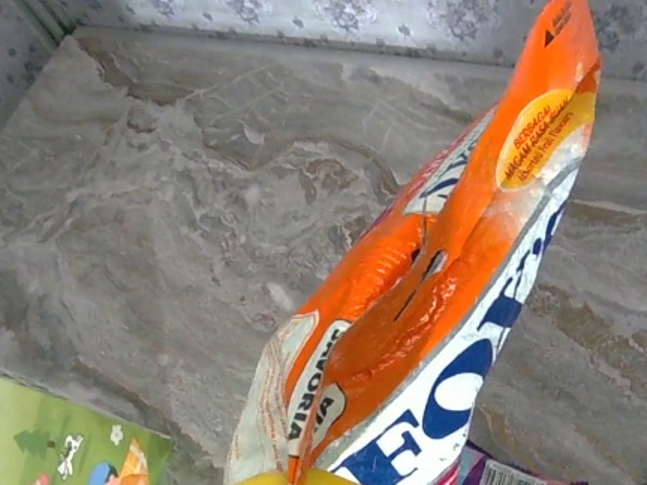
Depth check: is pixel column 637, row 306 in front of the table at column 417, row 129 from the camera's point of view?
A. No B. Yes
B.
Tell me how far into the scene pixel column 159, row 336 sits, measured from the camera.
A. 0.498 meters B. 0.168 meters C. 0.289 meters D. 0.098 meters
A.
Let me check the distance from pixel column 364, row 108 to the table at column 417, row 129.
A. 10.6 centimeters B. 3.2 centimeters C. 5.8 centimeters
C.
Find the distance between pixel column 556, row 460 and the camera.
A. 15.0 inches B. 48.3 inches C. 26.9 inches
A.
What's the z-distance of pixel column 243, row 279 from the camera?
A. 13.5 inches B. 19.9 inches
B.
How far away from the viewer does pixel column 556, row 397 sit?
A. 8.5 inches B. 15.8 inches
B.
